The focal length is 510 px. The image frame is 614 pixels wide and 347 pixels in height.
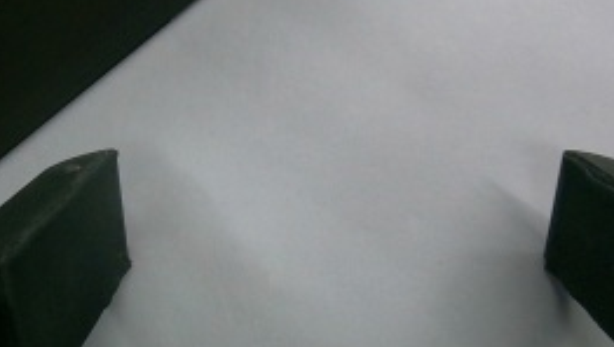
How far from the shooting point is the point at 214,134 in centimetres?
10.2

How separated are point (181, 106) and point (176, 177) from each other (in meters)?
0.018

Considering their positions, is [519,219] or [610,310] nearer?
[610,310]

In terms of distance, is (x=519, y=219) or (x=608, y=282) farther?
(x=519, y=219)

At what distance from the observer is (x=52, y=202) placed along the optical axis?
69 mm

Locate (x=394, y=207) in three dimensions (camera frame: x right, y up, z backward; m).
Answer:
(0.016, -0.006, -0.095)

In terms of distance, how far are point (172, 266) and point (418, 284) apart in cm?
4.4

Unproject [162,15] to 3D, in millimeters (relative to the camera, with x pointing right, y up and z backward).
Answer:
(-35, 38, -119)

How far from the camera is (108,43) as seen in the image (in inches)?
4.35

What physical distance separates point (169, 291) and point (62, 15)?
5.7cm

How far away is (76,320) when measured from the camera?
73mm

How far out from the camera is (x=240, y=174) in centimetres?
9.8

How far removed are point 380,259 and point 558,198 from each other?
0.103 ft

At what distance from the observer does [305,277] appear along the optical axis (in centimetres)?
9.0

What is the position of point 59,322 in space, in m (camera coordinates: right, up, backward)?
(-0.033, -0.020, -0.068)

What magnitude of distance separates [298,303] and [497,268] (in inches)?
1.45

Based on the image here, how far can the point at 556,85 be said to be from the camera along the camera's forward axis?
12.0 centimetres

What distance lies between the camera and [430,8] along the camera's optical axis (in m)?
0.129

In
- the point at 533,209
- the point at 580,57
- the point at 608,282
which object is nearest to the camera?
the point at 608,282

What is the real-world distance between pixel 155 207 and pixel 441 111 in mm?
66

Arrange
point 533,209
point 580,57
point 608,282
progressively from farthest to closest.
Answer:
1. point 580,57
2. point 533,209
3. point 608,282

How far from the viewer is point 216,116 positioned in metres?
0.111
